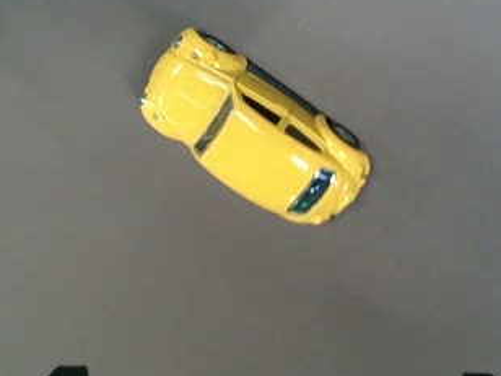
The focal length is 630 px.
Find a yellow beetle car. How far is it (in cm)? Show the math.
Pixel: (257, 135)
Opposite edges: (156, 64), (351, 202)
Size in the image = √((351 − 156)² + (202 − 64)²) = 239 px
Actual size ≈ 10.4 cm
Distance from the camera = focal length × actual size / size in the image = 630 × 10.4 / 239 = 27.4 cm
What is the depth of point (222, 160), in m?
0.264
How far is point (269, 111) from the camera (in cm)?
26.3
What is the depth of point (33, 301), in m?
0.347
